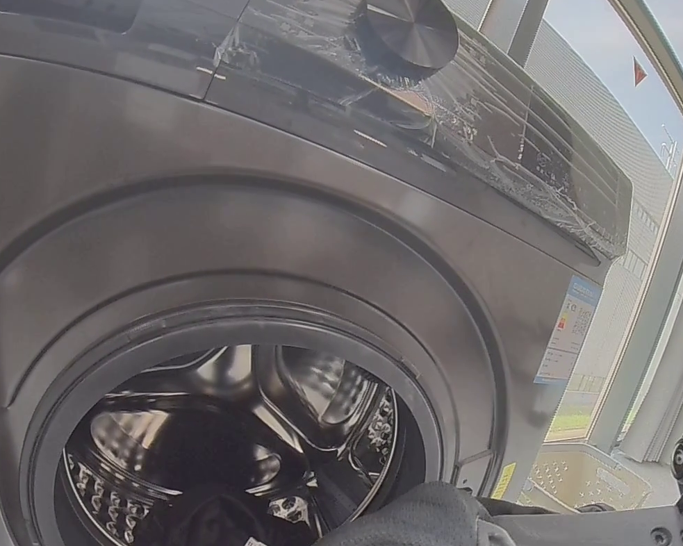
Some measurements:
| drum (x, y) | x=222, y=458 |
